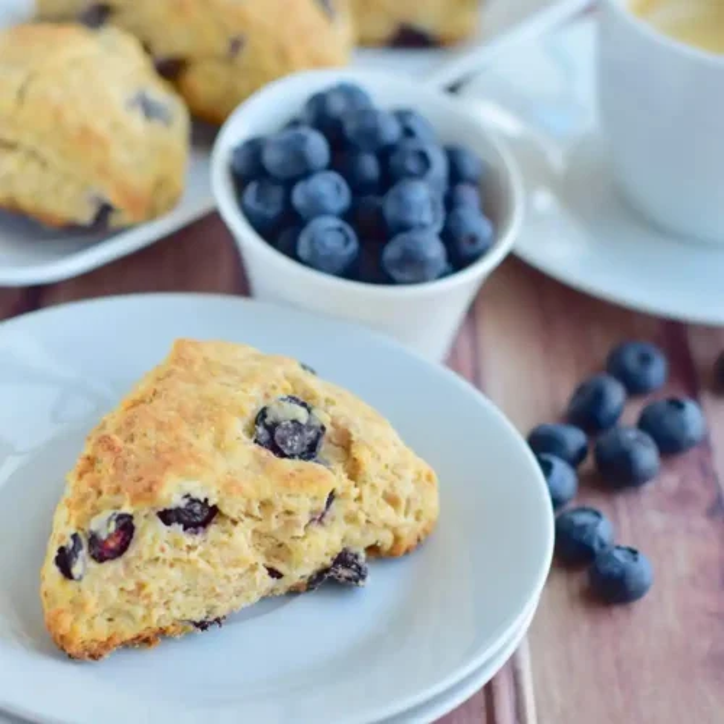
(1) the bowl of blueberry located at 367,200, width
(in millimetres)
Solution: roughly 76mm
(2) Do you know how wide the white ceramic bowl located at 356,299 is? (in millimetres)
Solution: Somewhere near 75mm.
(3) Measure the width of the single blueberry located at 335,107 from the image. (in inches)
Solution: Around 0.6in, I'd say.
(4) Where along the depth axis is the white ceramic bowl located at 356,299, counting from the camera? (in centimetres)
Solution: Approximately 39.7cm.
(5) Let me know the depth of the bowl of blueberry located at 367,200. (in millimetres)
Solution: Somewhere near 411mm.
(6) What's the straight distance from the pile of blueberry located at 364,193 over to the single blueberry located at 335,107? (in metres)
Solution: Approximately 0.023m.
